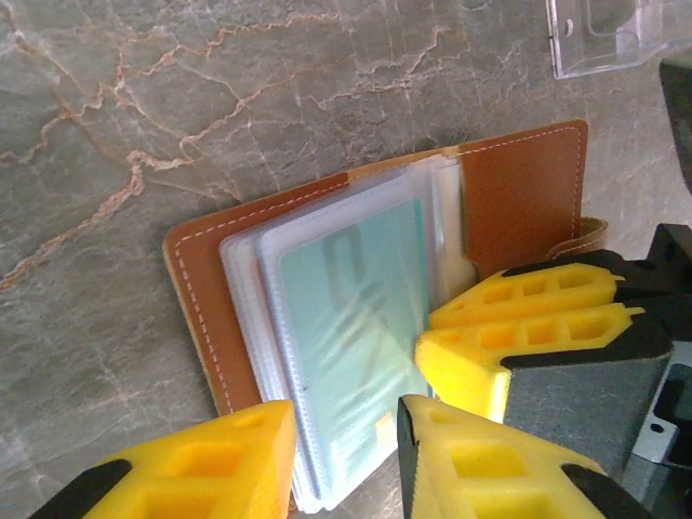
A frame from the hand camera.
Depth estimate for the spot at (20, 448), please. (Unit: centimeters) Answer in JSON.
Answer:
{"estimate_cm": 9.4}
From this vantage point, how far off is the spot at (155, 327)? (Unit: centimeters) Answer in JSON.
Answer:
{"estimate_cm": 10.6}
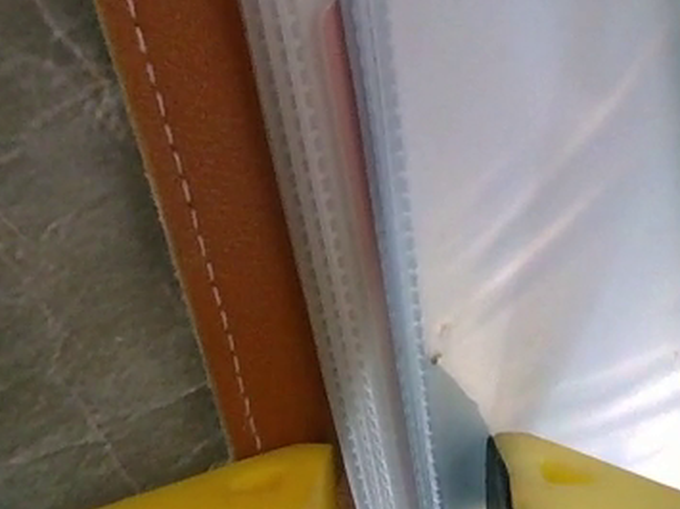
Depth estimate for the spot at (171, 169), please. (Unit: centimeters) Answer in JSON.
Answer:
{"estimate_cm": 7.6}
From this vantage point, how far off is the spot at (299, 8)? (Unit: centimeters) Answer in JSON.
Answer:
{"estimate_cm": 6.7}
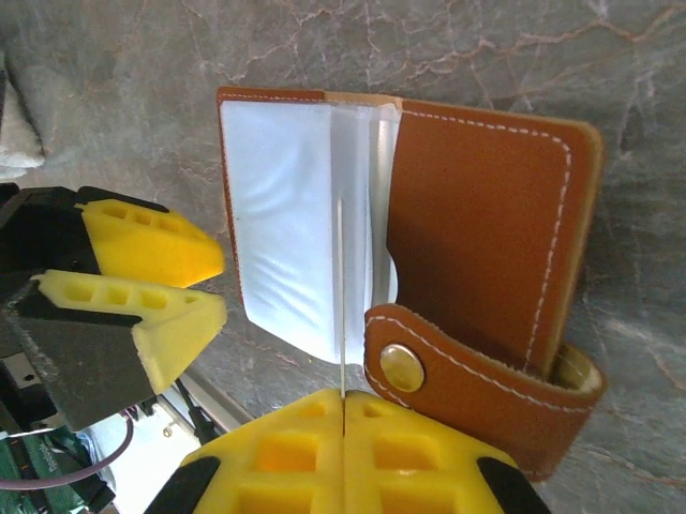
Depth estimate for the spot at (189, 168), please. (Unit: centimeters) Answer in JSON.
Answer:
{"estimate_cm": 22.3}
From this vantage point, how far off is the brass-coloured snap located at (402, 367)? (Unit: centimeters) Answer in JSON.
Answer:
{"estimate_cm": 8.3}
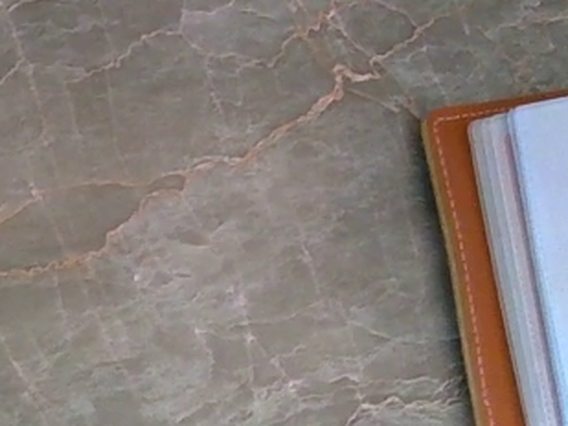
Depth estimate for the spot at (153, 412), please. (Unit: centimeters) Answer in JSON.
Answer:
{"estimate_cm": 17.1}
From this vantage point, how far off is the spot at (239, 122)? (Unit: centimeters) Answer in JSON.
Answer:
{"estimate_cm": 19.0}
